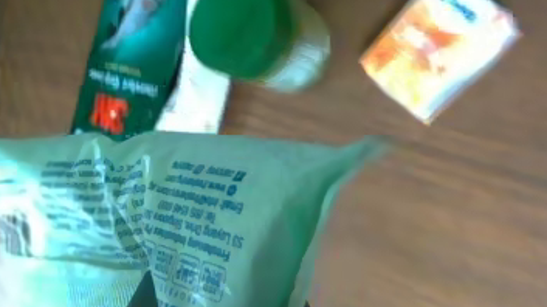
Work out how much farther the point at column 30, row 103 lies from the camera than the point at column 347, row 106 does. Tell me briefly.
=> Roughly 7.6 inches farther from the camera.
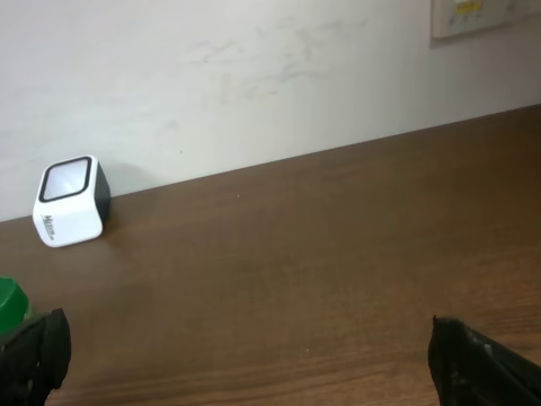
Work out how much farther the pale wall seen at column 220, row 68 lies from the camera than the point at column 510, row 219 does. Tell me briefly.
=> Roughly 6.3 inches farther from the camera.
